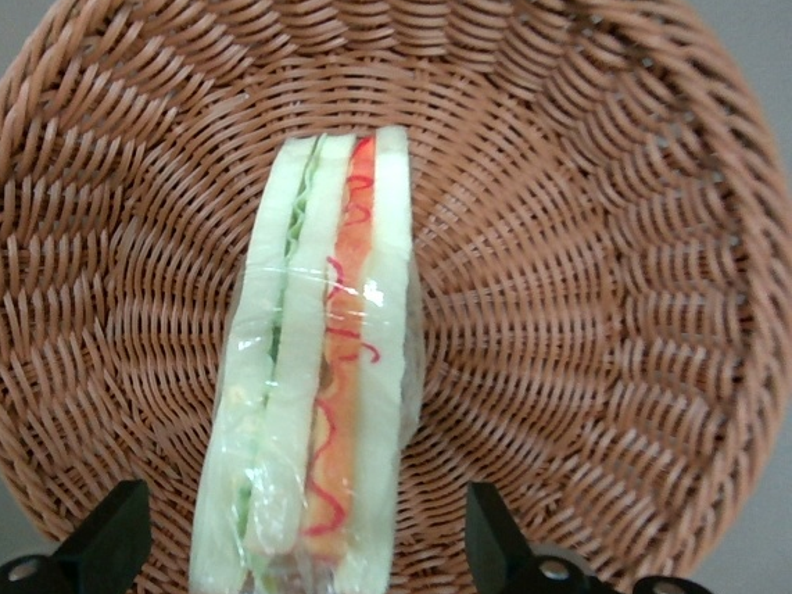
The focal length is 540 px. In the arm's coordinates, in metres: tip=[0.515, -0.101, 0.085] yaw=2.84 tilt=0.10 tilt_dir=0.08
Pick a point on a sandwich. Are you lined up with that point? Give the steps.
Sandwich: pixel (319, 393)
Spot straight below the gripper: (312, 490)
Error right in the image ≈ 0.005 m
Error up in the image ≈ 0.036 m
Image right, in the arm's axes = (cos(yaw), sin(yaw)) = (cos(2.84), sin(2.84)) = (-0.955, 0.297)
Image up, in the arm's axes = (-sin(yaw), cos(yaw)) = (-0.297, -0.955)
Move = error right × image right + error up × image up = 0.005 × (-0.955, 0.297) + 0.036 × (-0.297, -0.955) = (-0.015, -0.033) m
New position = tip + move = (0.515, -0.101) + (-0.015, -0.033) = (0.500, -0.134) m
Distance to move = √((-0.015)² + (-0.033)²) = 0.036 m
Lined up (within 0.02 m)? 0.036 ≥ 0.02, so no
